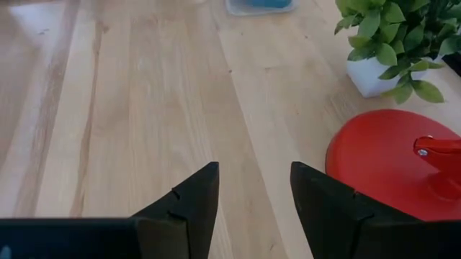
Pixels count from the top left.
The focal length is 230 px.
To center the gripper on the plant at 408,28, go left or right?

right

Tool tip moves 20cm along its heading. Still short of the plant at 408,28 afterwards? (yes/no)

no

